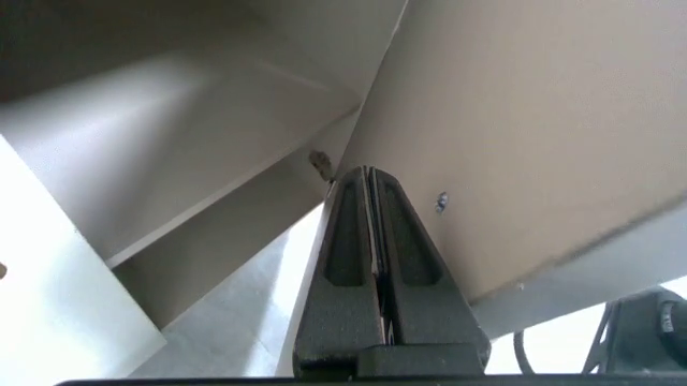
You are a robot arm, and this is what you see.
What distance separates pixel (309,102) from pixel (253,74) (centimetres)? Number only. 8.0
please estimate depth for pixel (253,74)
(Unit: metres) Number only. 0.442
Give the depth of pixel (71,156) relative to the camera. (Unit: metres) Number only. 0.329
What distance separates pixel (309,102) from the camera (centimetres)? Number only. 44.1
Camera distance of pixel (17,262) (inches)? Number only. 7.9
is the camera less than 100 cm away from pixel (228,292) Yes.
